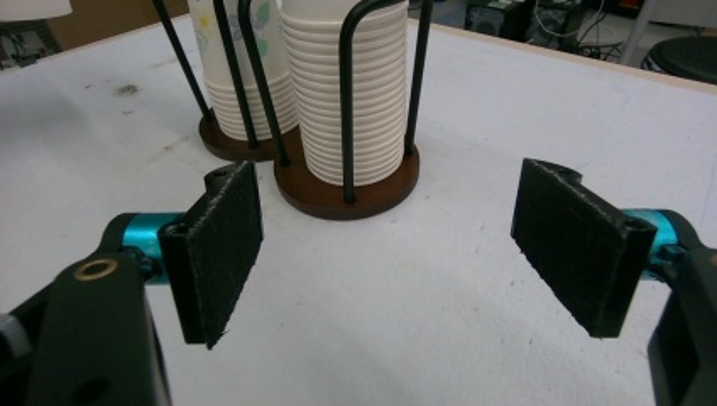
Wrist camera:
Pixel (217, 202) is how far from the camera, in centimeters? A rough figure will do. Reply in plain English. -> Roughly 8 centimeters.
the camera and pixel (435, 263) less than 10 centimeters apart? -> nope
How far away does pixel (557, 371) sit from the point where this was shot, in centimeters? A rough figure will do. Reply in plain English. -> Somewhere near 17 centimeters.
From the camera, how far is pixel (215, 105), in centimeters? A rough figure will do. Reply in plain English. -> I'd estimate 29 centimeters.
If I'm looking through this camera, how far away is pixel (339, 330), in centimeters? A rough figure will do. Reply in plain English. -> Its depth is about 19 centimeters.
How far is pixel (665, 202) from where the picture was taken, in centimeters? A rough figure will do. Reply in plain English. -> Maybe 24 centimeters.
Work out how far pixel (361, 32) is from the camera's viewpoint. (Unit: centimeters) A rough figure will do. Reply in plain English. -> Somewhere near 18 centimeters.
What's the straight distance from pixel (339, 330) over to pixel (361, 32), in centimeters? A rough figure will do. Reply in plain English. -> It's about 15 centimeters.
